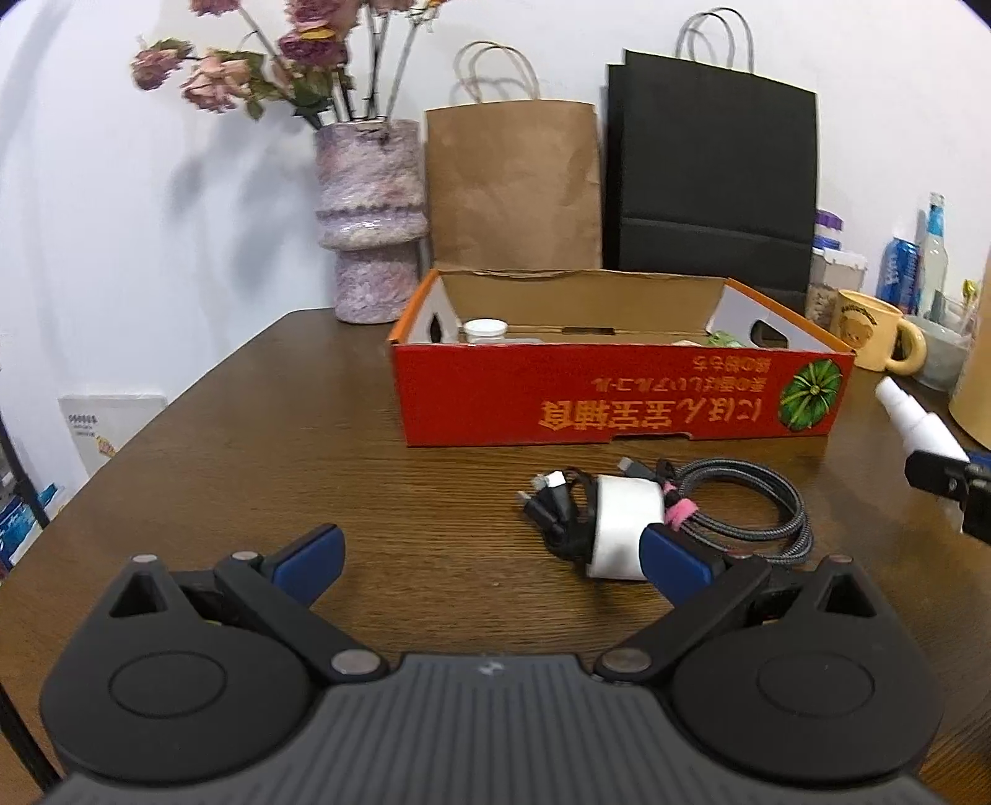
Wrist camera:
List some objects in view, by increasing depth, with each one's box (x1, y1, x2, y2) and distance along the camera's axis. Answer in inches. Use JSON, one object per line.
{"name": "white power adapter", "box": [587, 475, 664, 581], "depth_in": 7.0}
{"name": "gray braided cable", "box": [674, 458, 814, 565], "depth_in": 8.0}
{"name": "red cardboard box", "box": [390, 269, 854, 446], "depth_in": 10.4}
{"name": "dried pink flower", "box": [182, 51, 251, 112], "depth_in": 12.0}
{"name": "dried pink flower", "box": [278, 32, 349, 66], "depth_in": 12.4}
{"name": "yellow mug", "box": [831, 290, 927, 375], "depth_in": 15.9}
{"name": "black paper bag", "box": [603, 51, 818, 311], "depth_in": 16.8}
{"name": "white round container", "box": [463, 318, 508, 344], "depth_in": 17.8}
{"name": "pink stone vase", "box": [315, 120, 429, 324], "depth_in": 18.2}
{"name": "brown paper bag", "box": [426, 42, 601, 271], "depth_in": 19.5}

